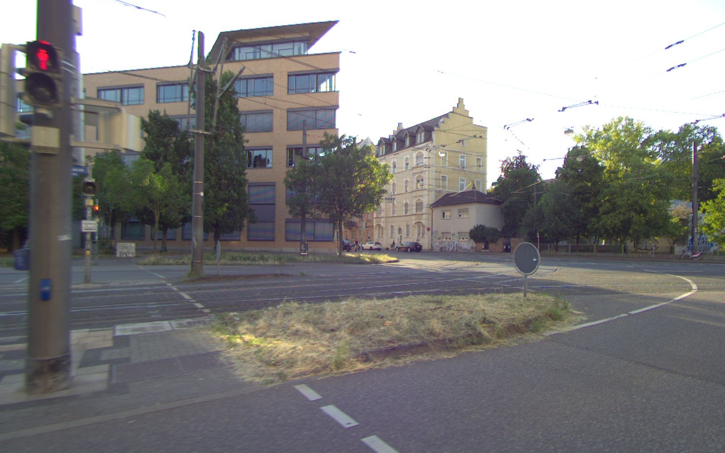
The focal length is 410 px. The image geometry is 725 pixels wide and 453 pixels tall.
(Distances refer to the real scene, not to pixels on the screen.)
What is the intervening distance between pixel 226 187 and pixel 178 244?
13.1m

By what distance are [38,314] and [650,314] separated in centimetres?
1102

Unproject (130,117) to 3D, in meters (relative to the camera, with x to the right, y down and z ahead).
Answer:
(-2.56, -1.16, 4.61)

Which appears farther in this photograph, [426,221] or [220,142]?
[426,221]

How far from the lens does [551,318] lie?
729 centimetres

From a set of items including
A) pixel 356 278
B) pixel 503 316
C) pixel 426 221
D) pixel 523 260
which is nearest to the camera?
pixel 503 316

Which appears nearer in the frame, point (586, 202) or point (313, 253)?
point (313, 253)

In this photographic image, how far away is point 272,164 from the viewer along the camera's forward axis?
41003 mm

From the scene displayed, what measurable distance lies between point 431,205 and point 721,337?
181ft

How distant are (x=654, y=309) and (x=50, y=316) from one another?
37.0 feet

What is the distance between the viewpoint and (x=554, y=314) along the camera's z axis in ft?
24.5

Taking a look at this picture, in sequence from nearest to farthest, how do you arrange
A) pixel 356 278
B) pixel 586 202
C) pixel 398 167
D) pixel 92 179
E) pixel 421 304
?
pixel 421 304, pixel 356 278, pixel 92 179, pixel 586 202, pixel 398 167

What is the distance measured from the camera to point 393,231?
6880 centimetres

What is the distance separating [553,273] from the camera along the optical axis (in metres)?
15.2

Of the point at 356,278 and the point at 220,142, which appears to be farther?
the point at 220,142

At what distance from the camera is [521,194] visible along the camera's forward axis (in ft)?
169

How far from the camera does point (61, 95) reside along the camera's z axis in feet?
13.4

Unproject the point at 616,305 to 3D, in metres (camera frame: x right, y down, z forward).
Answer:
(5.33, 1.59, 8.29)

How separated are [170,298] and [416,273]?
9098mm

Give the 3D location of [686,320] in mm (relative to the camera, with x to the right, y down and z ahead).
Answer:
(5700, 1586, 6910)

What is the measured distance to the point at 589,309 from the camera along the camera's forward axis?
7.95 metres

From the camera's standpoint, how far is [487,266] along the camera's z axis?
751 inches

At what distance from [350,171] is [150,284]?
18.0 meters
